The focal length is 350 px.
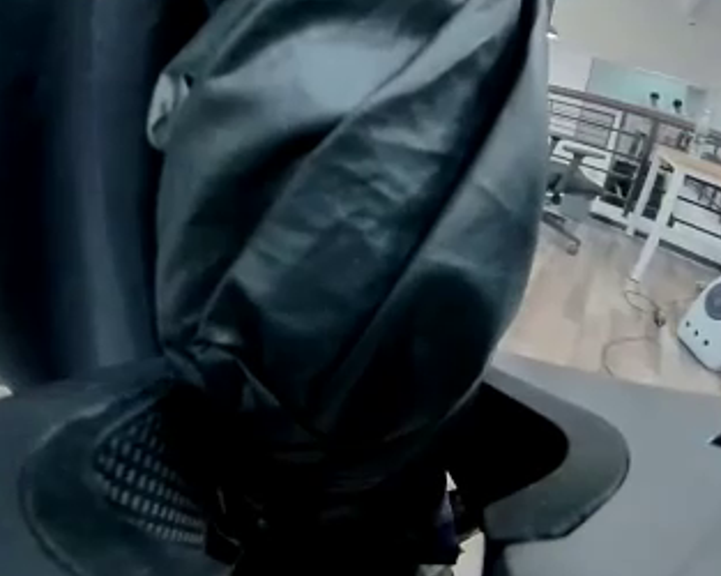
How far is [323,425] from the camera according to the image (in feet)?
0.27

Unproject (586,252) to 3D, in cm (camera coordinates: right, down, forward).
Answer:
(156.1, -17.4, 223.4)

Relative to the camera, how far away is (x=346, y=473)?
0.09 metres

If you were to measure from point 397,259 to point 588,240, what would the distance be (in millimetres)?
2873

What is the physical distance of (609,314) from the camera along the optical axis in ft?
5.71

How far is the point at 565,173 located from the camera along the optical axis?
84.95 inches

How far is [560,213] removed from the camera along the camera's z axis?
7.856 feet

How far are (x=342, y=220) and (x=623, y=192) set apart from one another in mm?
3442

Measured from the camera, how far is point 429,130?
0.06m

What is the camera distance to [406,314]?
0.07 m

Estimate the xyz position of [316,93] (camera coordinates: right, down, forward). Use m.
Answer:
(-0.008, -0.034, 0.055)

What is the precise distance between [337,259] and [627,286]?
2.54 meters

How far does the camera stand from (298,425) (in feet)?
0.27

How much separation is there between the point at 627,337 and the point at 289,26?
210.3 centimetres

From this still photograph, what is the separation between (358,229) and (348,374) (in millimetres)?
31

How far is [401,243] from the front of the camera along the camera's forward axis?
0.07m

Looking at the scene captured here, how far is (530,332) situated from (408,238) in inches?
66.69

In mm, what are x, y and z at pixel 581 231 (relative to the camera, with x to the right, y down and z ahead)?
(1717, -354, 2484)
